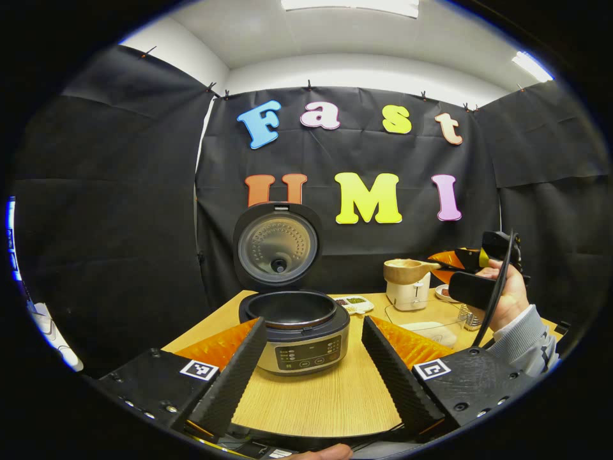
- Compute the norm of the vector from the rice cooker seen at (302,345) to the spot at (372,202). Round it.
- 80 cm
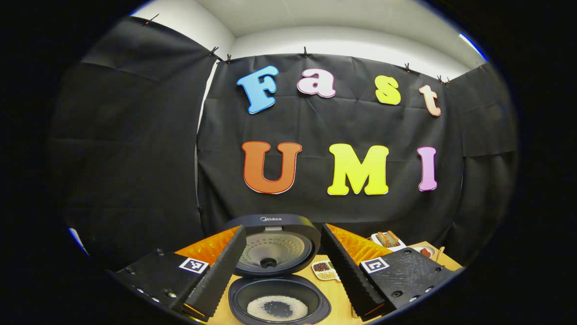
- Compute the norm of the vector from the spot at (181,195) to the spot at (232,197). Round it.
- 29 cm
